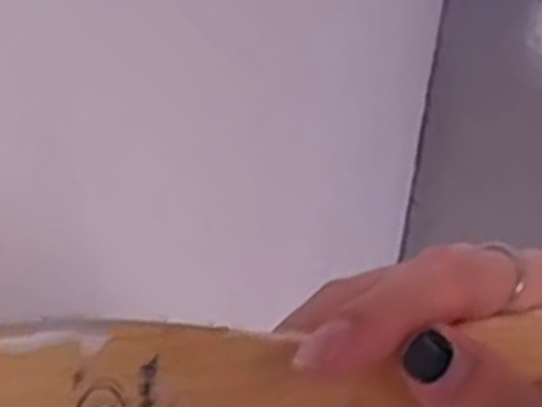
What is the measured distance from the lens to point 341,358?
0.211 m

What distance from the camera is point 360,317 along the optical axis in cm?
21.4

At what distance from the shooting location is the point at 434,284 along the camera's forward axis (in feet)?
0.733

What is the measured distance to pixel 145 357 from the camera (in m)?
0.200

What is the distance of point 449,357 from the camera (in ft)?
0.716

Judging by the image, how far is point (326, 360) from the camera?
20.9 cm

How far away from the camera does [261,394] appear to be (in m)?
0.215

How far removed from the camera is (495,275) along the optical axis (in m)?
0.242
